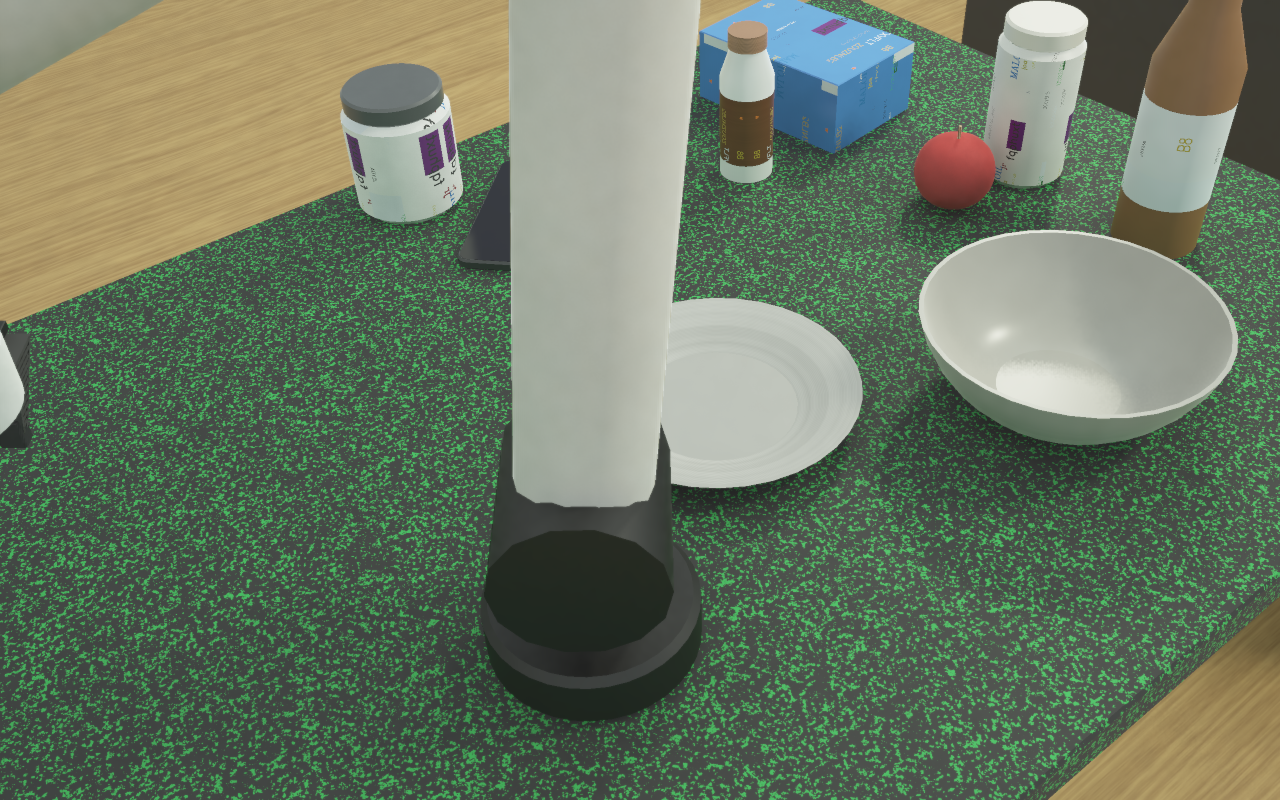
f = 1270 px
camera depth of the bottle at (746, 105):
0.971 m
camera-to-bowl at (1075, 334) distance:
0.842 m
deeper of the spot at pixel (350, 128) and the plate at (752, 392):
The spot at pixel (350, 128)
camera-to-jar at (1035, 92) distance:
0.932 m
